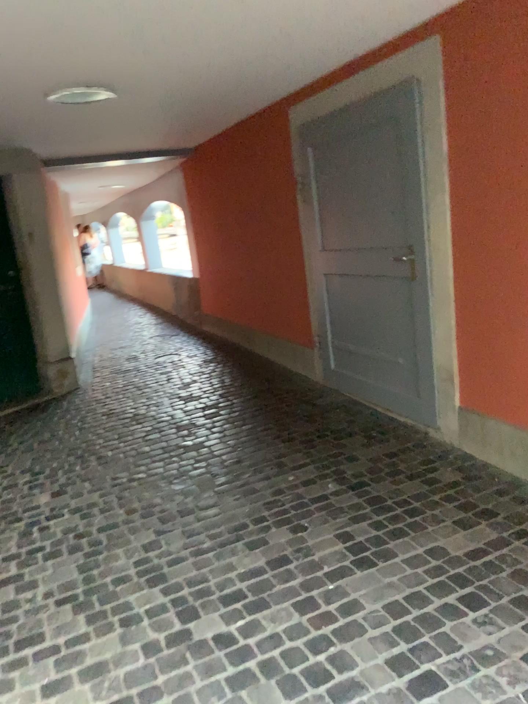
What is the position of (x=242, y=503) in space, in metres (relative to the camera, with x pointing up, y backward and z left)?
(-0.77, -2.84, 0.10)

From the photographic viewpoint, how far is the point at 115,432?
4020mm

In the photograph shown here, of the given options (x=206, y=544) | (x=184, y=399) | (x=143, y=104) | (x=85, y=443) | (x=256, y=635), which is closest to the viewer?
(x=256, y=635)

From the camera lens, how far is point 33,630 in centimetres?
210

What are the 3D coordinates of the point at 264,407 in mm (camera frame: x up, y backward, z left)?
(-450, -4188, -9)

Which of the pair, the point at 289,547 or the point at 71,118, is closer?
the point at 289,547

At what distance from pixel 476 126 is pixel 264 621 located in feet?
7.41

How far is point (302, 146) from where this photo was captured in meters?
4.08

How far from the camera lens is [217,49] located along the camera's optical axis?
9.07 feet

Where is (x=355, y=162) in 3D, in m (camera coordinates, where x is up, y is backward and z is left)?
(1.11, -3.55, -0.56)

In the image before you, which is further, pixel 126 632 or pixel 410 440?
pixel 410 440

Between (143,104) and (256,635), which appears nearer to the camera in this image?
(256,635)

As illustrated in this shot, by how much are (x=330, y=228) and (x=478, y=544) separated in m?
2.34

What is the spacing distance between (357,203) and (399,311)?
2.39ft

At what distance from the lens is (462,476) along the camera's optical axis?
2.87m

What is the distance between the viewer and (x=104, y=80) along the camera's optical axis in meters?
2.99

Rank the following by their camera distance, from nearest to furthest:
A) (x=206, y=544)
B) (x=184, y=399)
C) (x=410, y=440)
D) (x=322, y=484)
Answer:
(x=206, y=544)
(x=322, y=484)
(x=410, y=440)
(x=184, y=399)

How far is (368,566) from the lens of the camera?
2250mm

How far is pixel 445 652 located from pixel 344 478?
4.00 feet

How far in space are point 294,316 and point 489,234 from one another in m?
2.29

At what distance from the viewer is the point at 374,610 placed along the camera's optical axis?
201 cm

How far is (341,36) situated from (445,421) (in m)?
2.06

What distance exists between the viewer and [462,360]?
3.04 meters
